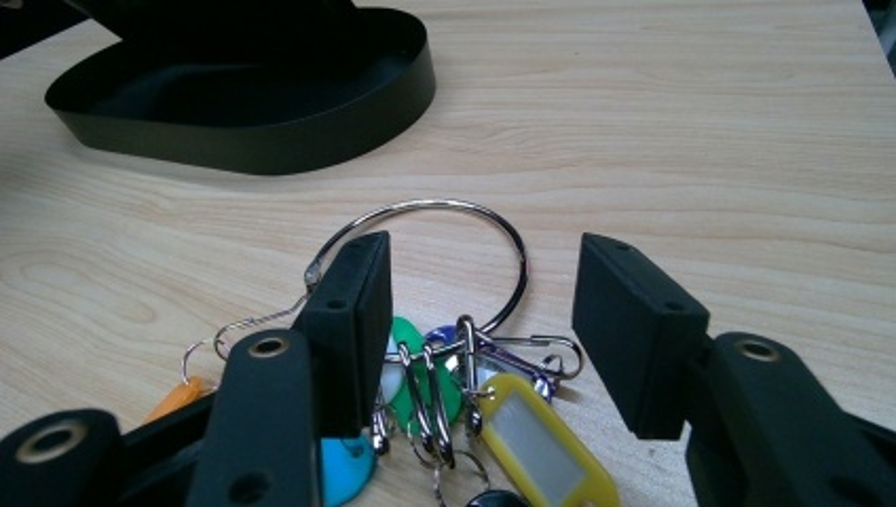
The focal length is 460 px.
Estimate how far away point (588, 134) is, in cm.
23.0
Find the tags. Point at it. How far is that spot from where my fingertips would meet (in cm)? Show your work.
Where the fingertips would meet: at (483, 280), depth ≈ 11.2 cm
Tags: at (529, 434), depth ≈ 12.1 cm
Forward = object depth - fingertip depth = 12.1 - 11.2 = 0.9 cm
Right of the fingertips ≈ 1.3 cm
Down from the fingertips ≈ 4.1 cm
Total distance = √(forward² + right² + down²) = √(0.9² + 1.3² + 4.1²) = 4.4 cm
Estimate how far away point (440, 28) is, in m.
0.365
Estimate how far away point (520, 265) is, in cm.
17.0
